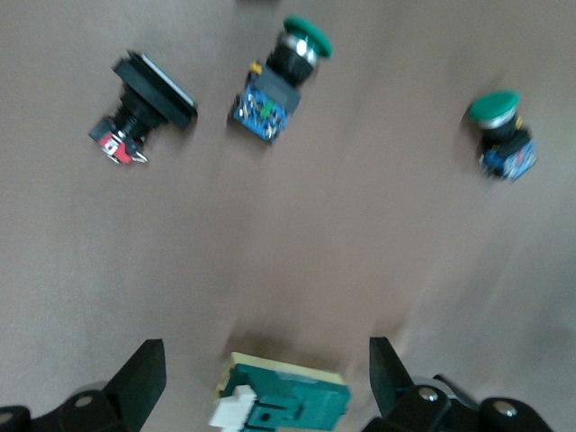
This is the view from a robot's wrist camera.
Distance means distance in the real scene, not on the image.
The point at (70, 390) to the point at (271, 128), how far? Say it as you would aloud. Twenty-five centimetres
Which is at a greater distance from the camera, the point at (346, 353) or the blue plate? Blue plate not visible
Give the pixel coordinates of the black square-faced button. (145, 108)
